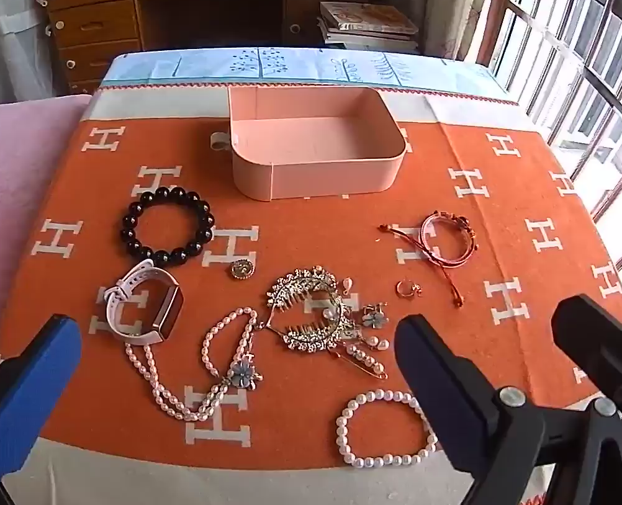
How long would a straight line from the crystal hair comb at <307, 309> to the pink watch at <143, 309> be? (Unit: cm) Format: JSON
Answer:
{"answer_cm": 13.6}
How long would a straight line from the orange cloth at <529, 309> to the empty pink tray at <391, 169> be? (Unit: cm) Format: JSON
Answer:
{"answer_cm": 20.1}
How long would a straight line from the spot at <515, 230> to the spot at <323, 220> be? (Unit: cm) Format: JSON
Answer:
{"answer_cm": 22.2}
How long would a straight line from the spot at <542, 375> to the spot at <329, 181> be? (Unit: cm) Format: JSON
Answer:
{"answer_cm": 28.3}
